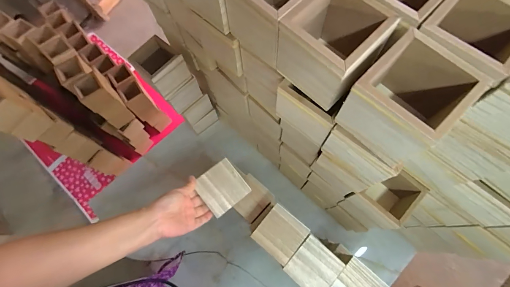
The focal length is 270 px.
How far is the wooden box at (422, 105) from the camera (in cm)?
28.7
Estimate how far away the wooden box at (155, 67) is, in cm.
64.4
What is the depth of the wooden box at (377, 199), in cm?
55.7
